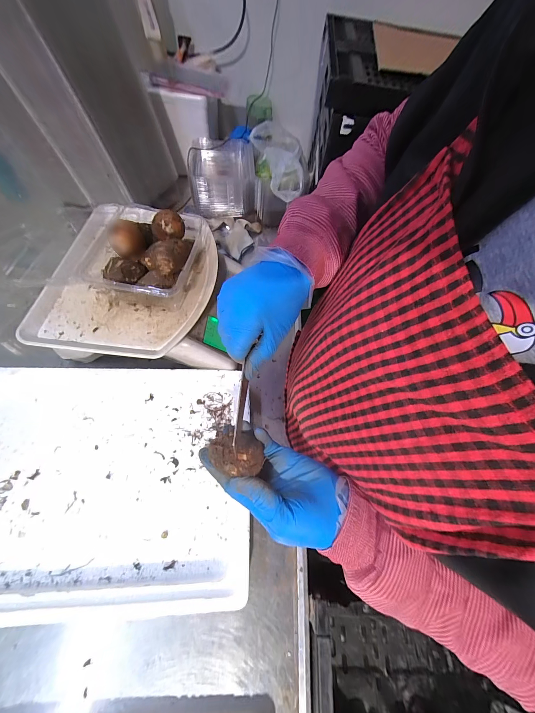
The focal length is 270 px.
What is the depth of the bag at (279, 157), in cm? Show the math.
Endpoints: (266, 121), (298, 197)
Real size: about 17.6 cm
Size in pixels = sqrt((298 - 266)^2 + (197 - 121)^2) = 82 px
Depth = focal length * real size / size in pixels = 270 * 17.6 / 82 = 58.0 cm
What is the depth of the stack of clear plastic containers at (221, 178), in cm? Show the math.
Endpoints: (221, 140), (221, 218)
Real size: about 18.8 cm
Size in pixels = 218 - 140 = 78 px
Depth = focal length * real size / size in pixels = 270 * 18.8 / 78 = 65.1 cm
